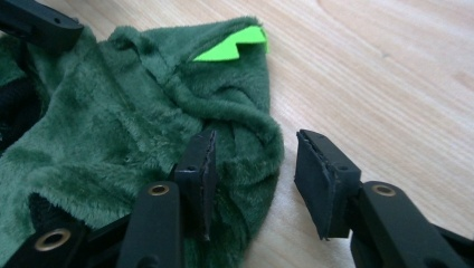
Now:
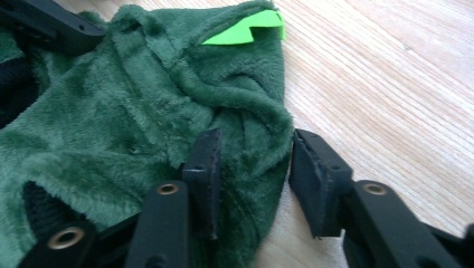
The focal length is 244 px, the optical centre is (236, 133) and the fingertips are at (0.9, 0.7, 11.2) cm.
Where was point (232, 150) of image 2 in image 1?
[222, 156]
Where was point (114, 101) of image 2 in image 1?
[110, 115]
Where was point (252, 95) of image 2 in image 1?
[241, 108]
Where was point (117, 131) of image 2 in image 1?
[113, 143]
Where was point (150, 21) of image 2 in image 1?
[143, 41]
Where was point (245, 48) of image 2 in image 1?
[232, 63]
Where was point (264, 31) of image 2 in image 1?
[249, 47]
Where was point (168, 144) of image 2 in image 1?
[156, 150]
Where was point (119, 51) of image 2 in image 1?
[112, 65]
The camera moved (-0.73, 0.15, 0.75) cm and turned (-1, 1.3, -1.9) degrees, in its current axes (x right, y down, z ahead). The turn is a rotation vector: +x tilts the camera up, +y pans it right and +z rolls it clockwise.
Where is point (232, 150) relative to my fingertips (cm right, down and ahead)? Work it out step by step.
Match in image 1: (222, 156)
Lens distortion: small
Corrected for the turn = (222, 156) rotated by (1, -1.3, 1.9) degrees = (216, 151)
Shift in x = 216 - 232 = -16 px
Pixels from centre = 216 - 236 = -20 px
Depth = (focal length * move right - pixels from centre * move ahead) / shift = (244 * (-0.73) - (-20) * 0.75) / (-16) = (-178.12 - (-15)) / (-16) = -163.12 / (-16) = 10.2 cm
Right of the camera = (x - centre x) * depth / focal length = (232 - 236) * 10.2 / 244 = -0.2 cm
Down from the camera = (y - centre y) * depth / focal length = (150 - 133) * 10.2 / 244 = 0.7 cm
From the fingertips = (right, down, depth) - fingertips = (-0.2, 0.7, 10.2) - (0.9, 0.7, 11.2) = (-1.1, 0.0, -1.0) cm
Between the fingers? yes
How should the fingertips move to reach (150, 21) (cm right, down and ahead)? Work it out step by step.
Match in image 1: (143, 41)
Lens distortion: small, but the point shifts too little to triangulate reliably
Depth by eye ~ 11.6 cm
Right of the camera = (x - centre x) * depth / focal length = (150 - 236) * 11.6 / 244 = -4.1 cm
Down from the camera = (y - centre y) * depth / focal length = (21 - 133) * 11.6 / 244 = -5.3 cm
From the fingertips = (right, down, depth) - fingertips = (-4.1, -5.3, 11.6) - (0.9, 0.7, 11.2) = (-5.0, -6.0, 0.4) cm
Between the fingers? no
